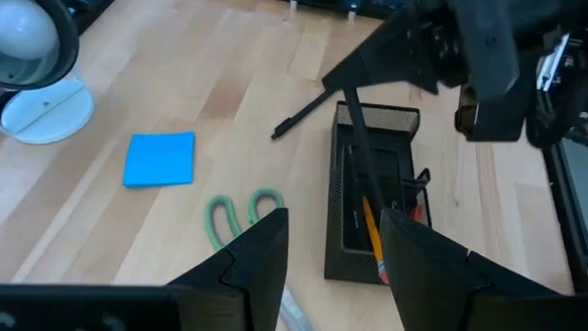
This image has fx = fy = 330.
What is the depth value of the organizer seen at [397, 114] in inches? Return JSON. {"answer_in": 16.0}
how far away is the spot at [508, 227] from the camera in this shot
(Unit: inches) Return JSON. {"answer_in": 15.0}
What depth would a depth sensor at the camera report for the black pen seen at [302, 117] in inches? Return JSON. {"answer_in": 17.7}
